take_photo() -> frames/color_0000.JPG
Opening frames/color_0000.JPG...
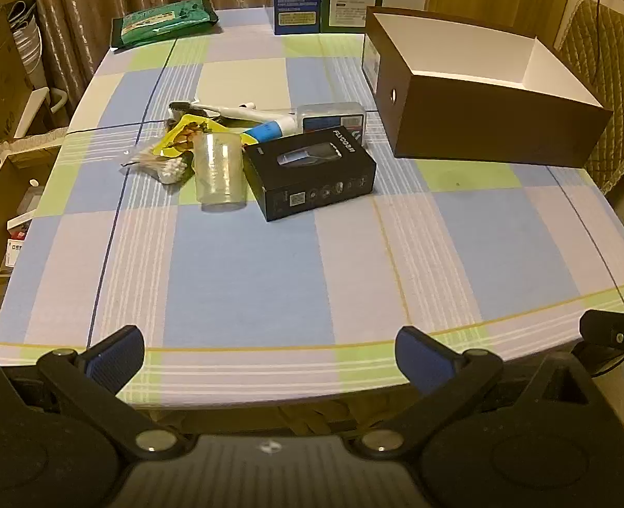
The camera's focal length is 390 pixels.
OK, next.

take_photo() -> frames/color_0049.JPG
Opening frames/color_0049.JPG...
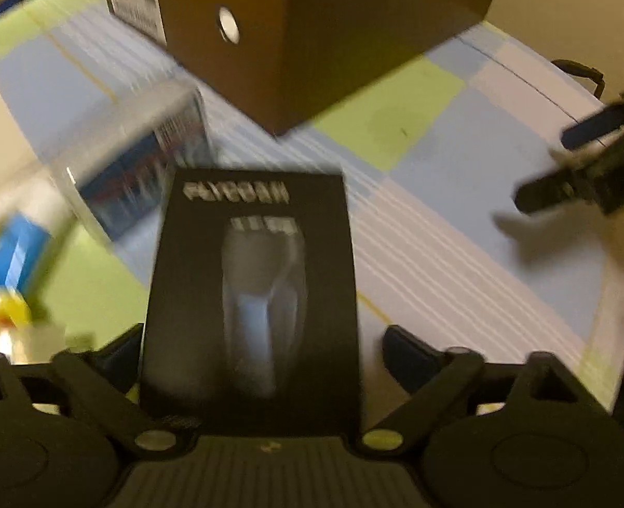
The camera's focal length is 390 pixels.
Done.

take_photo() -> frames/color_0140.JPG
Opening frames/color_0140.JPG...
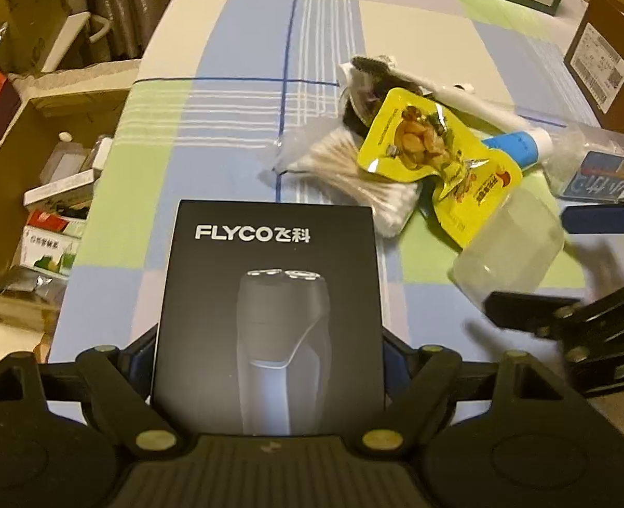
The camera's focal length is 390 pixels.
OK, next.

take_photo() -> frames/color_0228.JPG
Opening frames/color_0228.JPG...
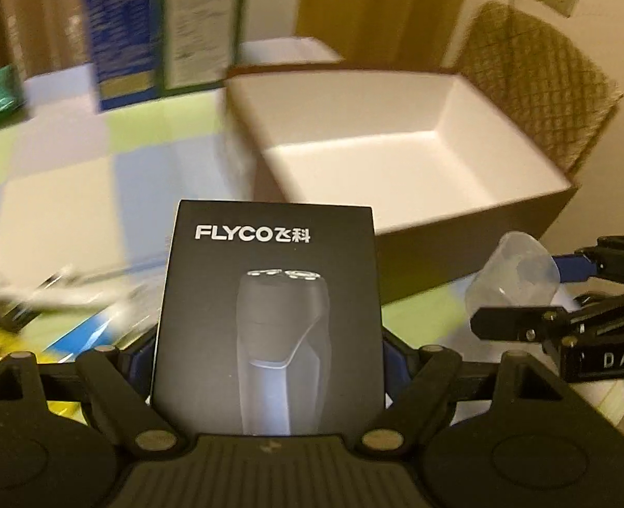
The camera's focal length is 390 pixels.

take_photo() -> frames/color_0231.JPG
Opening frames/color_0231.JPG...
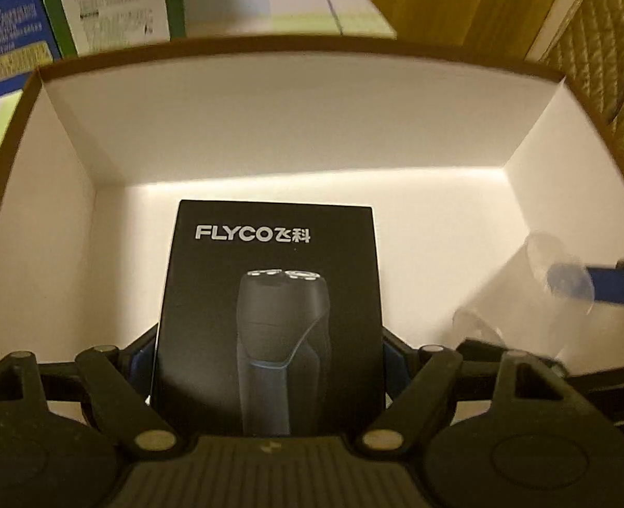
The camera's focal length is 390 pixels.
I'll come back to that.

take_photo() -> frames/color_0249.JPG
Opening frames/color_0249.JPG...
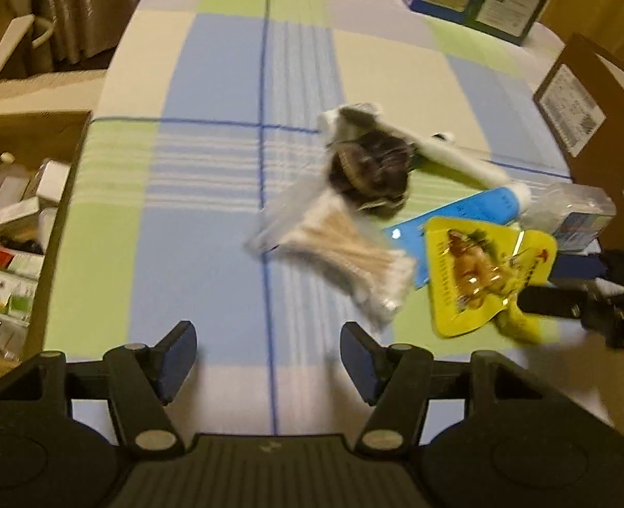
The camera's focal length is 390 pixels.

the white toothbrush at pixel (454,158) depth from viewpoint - 28.2 centimeters
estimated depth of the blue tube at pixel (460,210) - 26.3 centimeters
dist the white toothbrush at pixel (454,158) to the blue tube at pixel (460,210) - 4.7 centimeters
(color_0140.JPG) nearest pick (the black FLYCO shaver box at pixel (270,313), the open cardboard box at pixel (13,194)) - The black FLYCO shaver box
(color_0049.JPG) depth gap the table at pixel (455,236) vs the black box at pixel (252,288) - 8.4 centimeters
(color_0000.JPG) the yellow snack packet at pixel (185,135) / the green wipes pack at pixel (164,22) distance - 39.5 centimeters
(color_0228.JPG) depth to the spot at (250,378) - 11.8 centimeters
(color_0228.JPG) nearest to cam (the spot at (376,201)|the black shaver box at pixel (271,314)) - The black shaver box at pixel (271,314)
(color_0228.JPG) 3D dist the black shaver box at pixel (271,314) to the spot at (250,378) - 2.2 centimeters
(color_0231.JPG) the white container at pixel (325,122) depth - 23.0 centimeters
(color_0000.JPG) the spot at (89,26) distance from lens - 128.7 centimeters
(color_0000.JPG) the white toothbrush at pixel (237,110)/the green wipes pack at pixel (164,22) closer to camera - The white toothbrush
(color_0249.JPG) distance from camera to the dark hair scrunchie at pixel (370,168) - 23.3 centimeters
